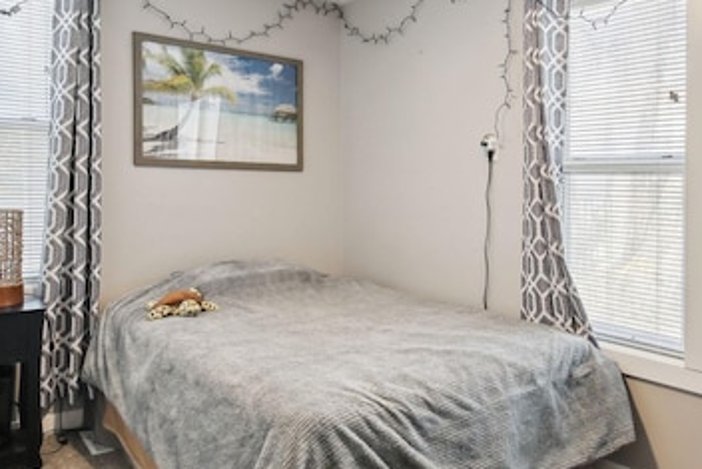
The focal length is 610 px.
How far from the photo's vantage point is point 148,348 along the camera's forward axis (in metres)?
2.54

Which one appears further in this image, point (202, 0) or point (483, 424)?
point (202, 0)

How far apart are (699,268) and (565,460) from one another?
2.85 feet

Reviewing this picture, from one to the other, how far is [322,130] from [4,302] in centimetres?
200

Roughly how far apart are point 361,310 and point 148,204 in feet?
4.32

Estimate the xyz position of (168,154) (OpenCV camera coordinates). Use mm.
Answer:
(-982, -446, 3420)

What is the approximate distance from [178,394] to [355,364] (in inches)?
24.5

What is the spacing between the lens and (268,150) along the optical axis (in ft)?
12.3

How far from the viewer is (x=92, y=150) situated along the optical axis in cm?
302

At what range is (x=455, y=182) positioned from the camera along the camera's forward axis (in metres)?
3.27

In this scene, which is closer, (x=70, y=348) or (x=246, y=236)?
(x=70, y=348)

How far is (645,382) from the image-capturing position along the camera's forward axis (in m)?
2.43

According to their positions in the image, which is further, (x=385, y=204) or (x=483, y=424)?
(x=385, y=204)

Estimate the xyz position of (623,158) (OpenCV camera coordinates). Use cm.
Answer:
(119, -33, 254)

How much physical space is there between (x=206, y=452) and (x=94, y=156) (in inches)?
66.0

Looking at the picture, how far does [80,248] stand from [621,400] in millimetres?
2490

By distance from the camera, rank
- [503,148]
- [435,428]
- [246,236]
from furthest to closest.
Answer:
1. [246,236]
2. [503,148]
3. [435,428]

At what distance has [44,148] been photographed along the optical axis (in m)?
3.13

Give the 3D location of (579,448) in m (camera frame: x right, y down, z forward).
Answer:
(0.85, 0.78, 2.26)

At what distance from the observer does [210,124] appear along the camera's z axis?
354cm

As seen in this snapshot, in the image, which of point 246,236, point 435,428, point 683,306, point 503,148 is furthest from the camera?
point 246,236

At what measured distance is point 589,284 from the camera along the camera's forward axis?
8.85 ft

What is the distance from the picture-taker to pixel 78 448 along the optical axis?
3.05m
